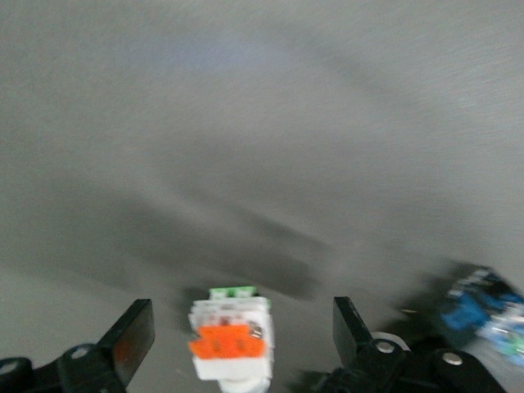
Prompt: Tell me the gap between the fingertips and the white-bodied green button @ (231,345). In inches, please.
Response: 0.7 in

